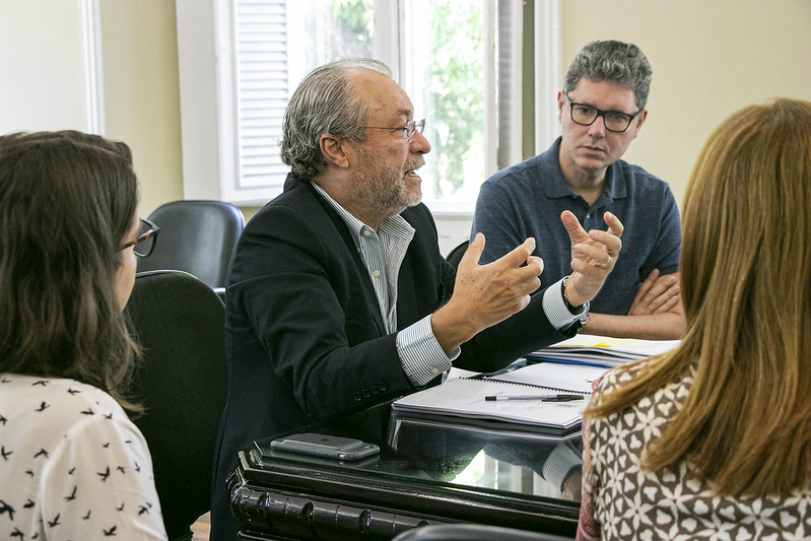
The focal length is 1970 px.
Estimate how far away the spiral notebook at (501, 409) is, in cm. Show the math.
Edges: (394, 401), (582, 419)
Actual size across the line of sight ≈ 24.9 cm
Apparent size = sqrt((582 - 394)^2 + (419 - 401)^2) = 189 px
Distance = focal length * actual size / apparent size = 1970 * 24.9 / 189 = 259.5 cm
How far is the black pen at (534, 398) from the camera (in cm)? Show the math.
Edges: (484, 398), (584, 398)
Actual size across the line of sight ≈ 13.1 cm
Apparent size = 584 - 484 = 100 px
Distance = focal length * actual size / apparent size = 1970 * 13.1 / 100 = 258.1 cm
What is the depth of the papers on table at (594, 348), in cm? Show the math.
Edges: (528, 358), (679, 340)
Actual size across the line of sight ≈ 22.3 cm
Apparent size = sqrt((679 - 528)^2 + (358 - 340)^2) = 152 px
Distance = focal length * actual size / apparent size = 1970 * 22.3 / 152 = 289.0 cm
